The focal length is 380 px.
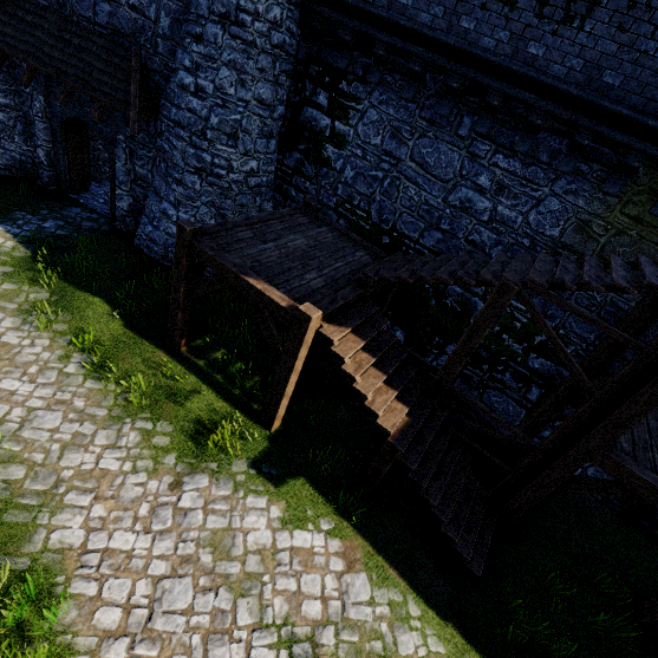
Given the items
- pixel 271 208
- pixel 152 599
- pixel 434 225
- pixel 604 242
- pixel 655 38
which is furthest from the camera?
pixel 271 208

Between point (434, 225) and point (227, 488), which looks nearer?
point (227, 488)

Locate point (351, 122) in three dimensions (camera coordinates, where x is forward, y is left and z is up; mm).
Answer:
(10087, -634, 5596)

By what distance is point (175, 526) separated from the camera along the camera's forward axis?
630 centimetres

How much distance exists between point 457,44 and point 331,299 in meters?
6.01

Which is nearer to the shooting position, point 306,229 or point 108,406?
point 108,406

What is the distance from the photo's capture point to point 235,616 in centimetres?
560

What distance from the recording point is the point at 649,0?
5968 mm

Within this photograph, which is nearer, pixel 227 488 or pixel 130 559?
pixel 130 559

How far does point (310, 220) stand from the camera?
9.66m

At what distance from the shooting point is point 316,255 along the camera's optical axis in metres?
8.29

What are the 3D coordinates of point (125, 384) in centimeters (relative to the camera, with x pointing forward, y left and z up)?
(813, 421, -114)

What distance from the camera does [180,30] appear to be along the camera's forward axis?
9.24m

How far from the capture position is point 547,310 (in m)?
9.10

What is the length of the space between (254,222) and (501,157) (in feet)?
19.2

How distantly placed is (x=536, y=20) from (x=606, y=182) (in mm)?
3374

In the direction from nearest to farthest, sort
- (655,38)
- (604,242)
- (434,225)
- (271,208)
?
(655,38), (604,242), (434,225), (271,208)

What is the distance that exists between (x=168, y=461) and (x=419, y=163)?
8.82 metres

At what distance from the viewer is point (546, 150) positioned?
312 inches

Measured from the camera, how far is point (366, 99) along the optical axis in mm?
9640

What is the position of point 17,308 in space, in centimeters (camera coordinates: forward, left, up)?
(910, 716, 48)

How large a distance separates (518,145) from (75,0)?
1179cm

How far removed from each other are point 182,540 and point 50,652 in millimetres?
1967
